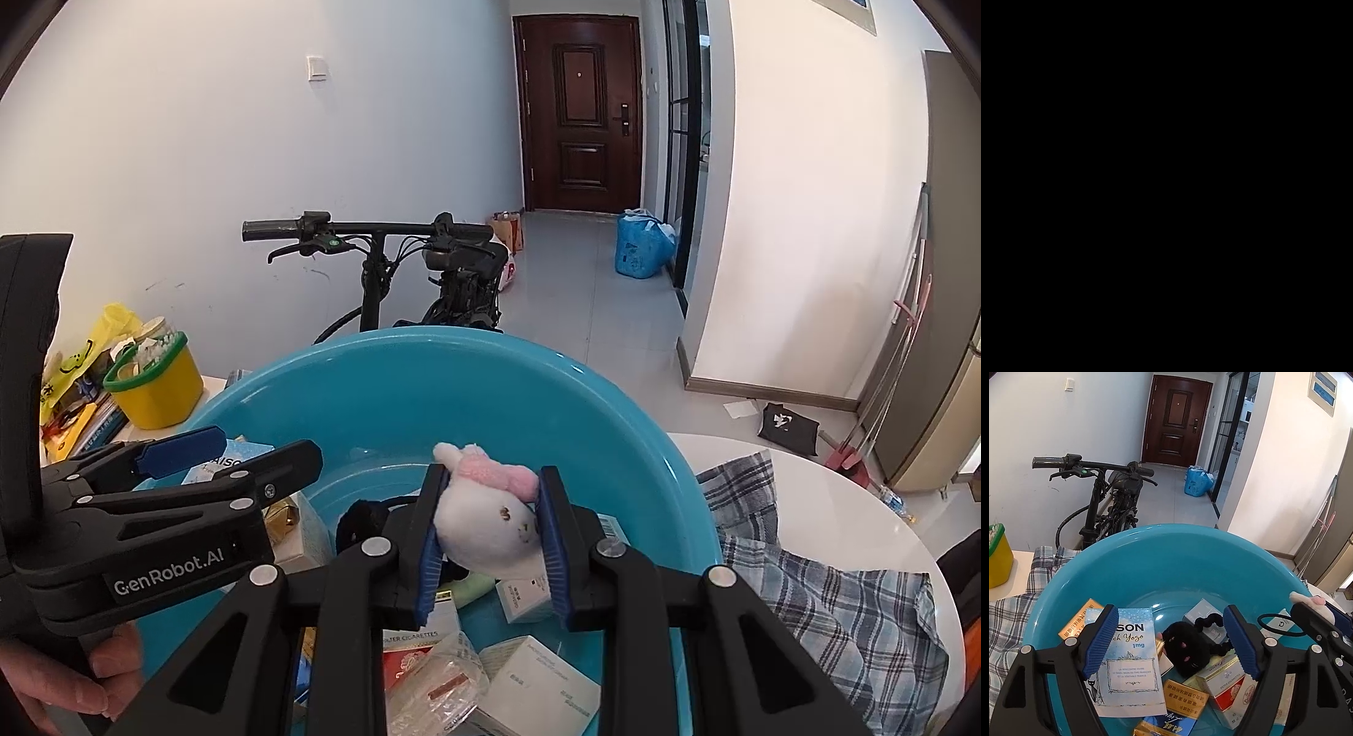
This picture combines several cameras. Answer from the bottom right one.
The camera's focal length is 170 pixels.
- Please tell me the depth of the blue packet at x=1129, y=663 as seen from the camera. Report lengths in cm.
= 9.8
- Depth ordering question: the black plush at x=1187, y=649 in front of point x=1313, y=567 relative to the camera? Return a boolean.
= True
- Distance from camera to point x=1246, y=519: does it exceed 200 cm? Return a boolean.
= False
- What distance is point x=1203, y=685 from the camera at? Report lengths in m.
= 0.148
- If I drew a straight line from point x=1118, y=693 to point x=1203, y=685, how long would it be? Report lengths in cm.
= 11.1
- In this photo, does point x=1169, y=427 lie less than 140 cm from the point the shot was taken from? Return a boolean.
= False
